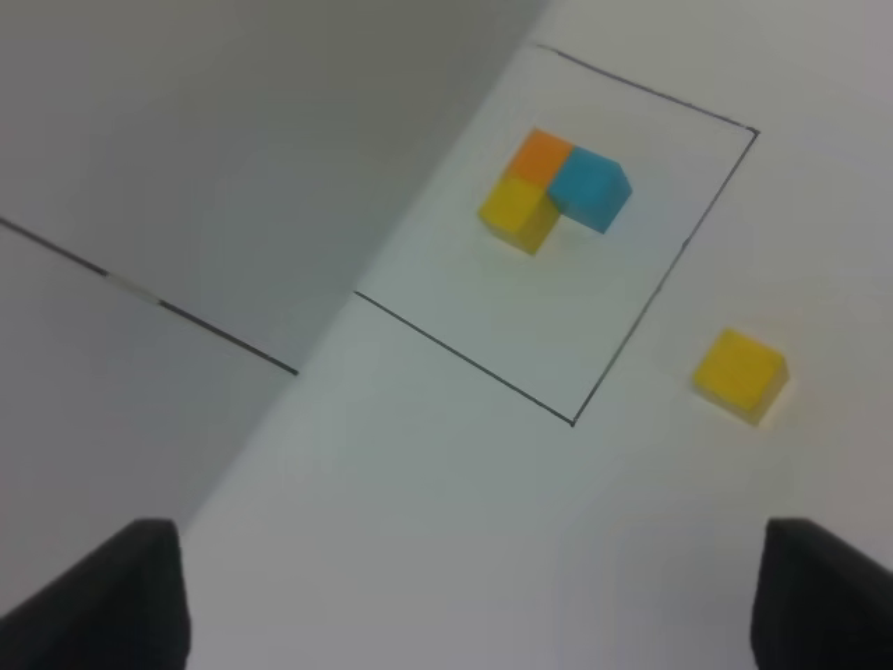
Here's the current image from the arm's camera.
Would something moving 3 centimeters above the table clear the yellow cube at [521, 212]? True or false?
False
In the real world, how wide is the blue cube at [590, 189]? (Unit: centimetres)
5.3 centimeters
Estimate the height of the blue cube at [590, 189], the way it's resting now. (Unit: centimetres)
4.2 centimeters
